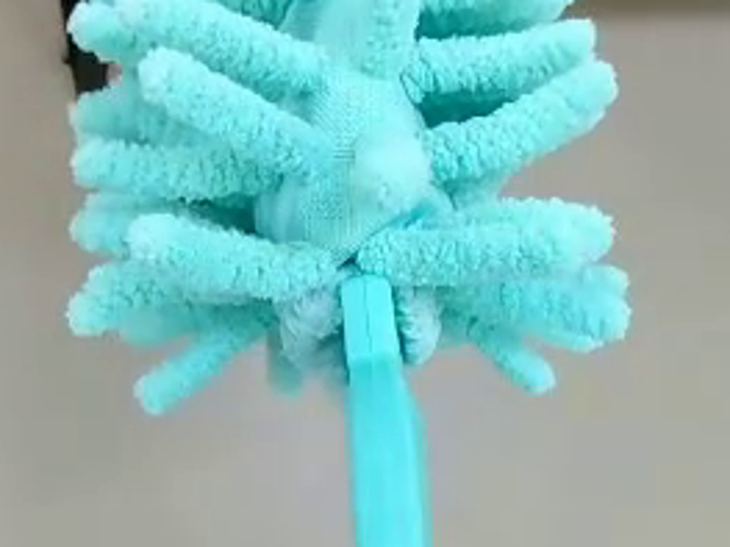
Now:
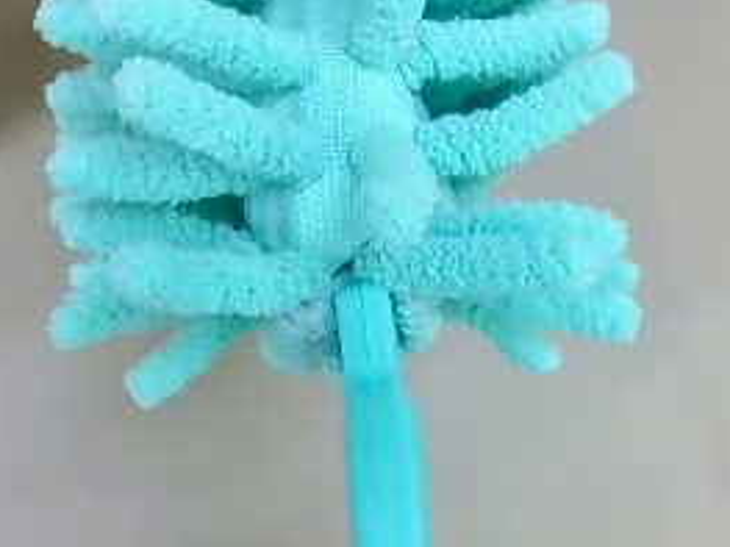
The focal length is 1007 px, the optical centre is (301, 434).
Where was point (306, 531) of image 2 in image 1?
[611, 376]
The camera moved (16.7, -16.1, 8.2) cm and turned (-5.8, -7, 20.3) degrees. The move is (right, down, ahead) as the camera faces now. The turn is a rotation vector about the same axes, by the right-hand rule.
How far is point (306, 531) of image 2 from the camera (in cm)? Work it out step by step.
Match in image 1: (611, 376)
Lens distortion: too large to triangulate
Depth by eye ≈ 34.0 cm
